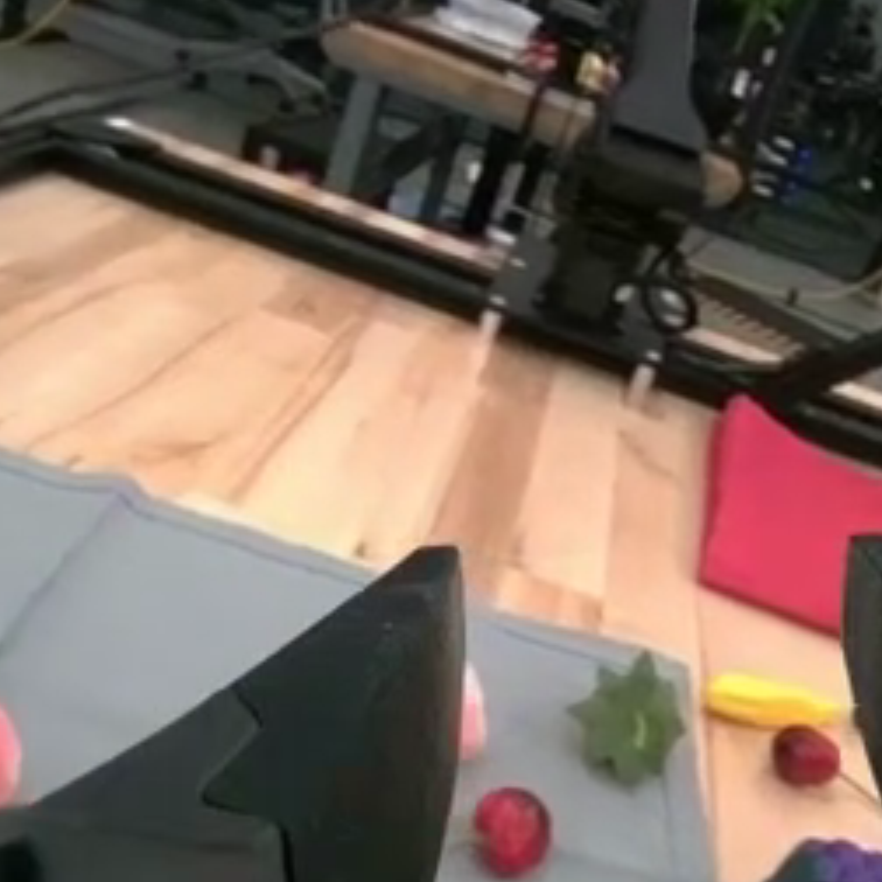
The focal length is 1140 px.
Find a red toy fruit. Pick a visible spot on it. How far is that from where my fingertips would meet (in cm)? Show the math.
Where the fingertips would meet: at (648, 592), depth: about 11.0 cm
Red toy fruit: at (512, 824), depth: about 32.5 cm
Forward = object depth - fingertip depth = 32.5 - 11.0 = 21.5 cm
Right of the fingertips: about -1.9 cm
Down from the fingertips: about 10.4 cm
Distance = sqrt(forward^2 + right^2 + down^2) = sqrt(21.5^2 + (-1.9)^2 + 10.4^2) = 24.0 cm
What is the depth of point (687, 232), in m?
0.749
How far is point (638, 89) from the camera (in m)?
0.735
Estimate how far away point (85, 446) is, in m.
0.461
